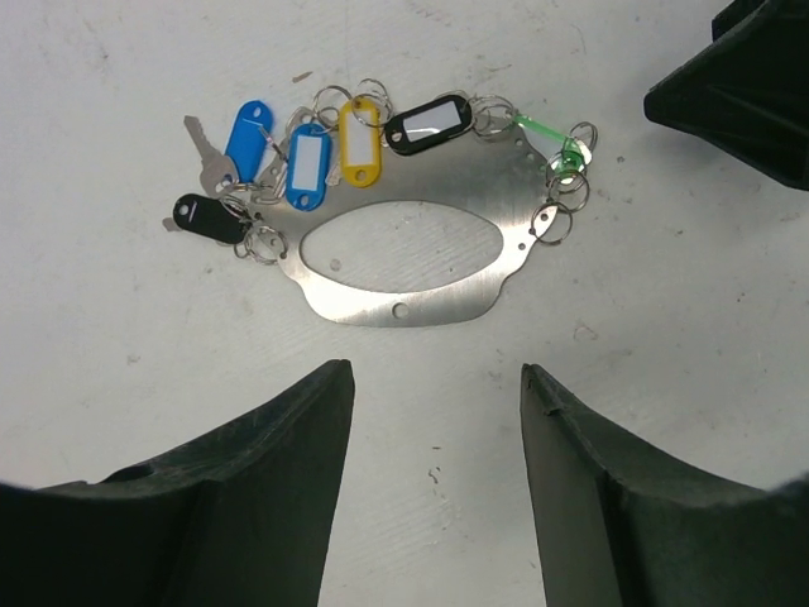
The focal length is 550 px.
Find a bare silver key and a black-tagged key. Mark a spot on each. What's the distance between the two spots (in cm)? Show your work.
Bare silver key: pixel (220, 170), depth ≈ 31.8 cm
Black-tagged key: pixel (427, 125), depth ≈ 30.3 cm
Gap across the image ≈ 12.3 cm
Depth gap = 31.8 − 30.3 = 1.5 cm
Distance = √(gap across the image² + depth gap²) = √(12.3² + 1.5²) = 12.4 cm
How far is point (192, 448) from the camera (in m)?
0.09
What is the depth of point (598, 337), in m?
0.29
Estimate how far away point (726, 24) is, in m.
0.26
